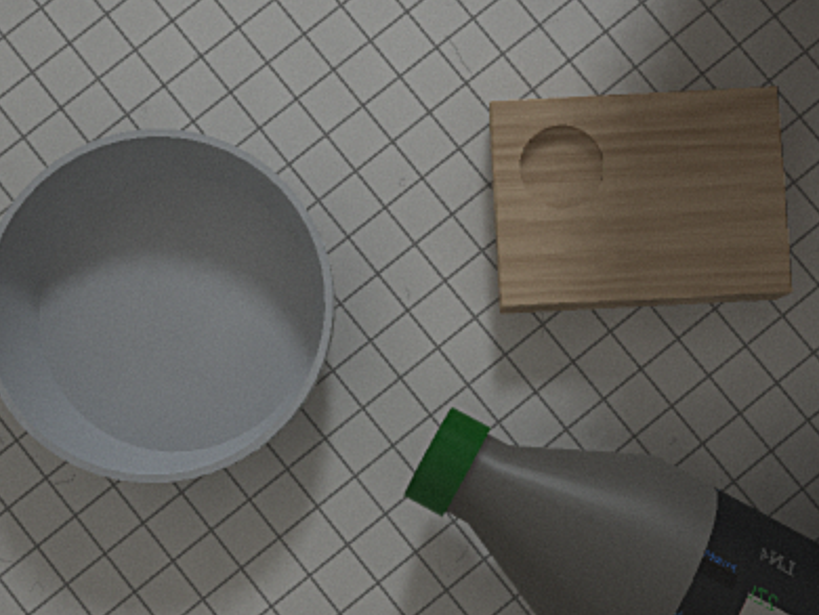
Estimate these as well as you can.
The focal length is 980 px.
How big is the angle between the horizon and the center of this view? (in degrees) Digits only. 81
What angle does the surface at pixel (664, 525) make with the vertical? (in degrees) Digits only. 64
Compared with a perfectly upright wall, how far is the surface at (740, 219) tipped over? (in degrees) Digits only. 90
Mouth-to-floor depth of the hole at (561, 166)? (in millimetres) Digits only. 3
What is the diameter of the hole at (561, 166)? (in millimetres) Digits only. 27
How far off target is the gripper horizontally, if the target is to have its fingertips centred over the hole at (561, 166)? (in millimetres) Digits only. 126
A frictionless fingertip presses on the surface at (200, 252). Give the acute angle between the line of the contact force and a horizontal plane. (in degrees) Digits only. 90
